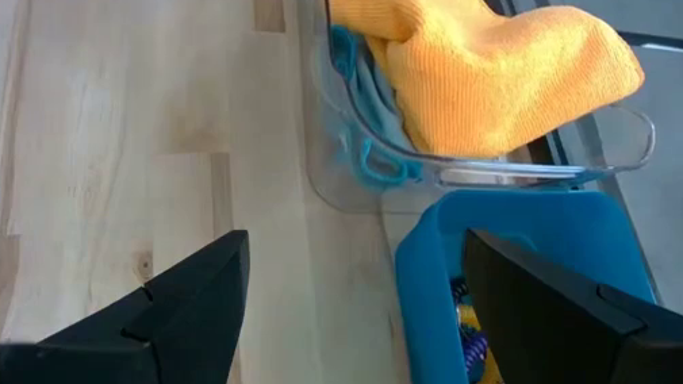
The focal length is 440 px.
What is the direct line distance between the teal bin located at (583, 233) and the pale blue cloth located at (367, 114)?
154 mm
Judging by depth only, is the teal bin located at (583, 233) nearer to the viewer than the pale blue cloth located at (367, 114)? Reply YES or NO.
NO
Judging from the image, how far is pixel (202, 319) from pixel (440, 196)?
244 mm
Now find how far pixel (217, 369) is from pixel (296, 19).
290 mm
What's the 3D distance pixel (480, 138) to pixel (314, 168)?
106 mm
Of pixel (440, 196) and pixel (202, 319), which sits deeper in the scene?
pixel (440, 196)
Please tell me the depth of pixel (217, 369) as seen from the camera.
83 mm
